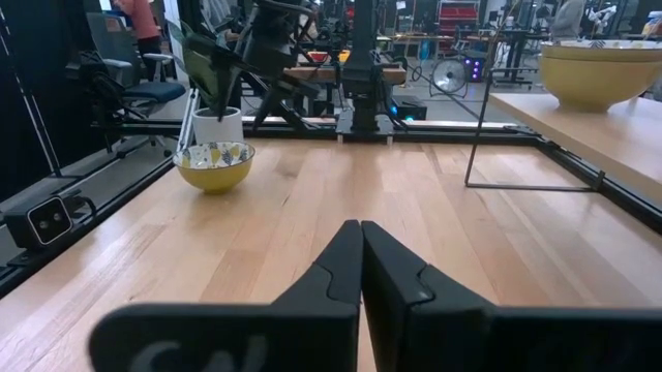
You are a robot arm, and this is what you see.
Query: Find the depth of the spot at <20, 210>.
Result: It's 38.6 cm away.
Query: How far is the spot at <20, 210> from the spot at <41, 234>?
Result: 3.5 cm or so.
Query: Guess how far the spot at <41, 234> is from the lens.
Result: Looks like 39.4 cm.
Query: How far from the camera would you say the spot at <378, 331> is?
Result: Its depth is about 8.4 cm.
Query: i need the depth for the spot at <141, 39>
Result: It's 270.3 cm away.
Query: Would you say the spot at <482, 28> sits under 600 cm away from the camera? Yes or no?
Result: Yes
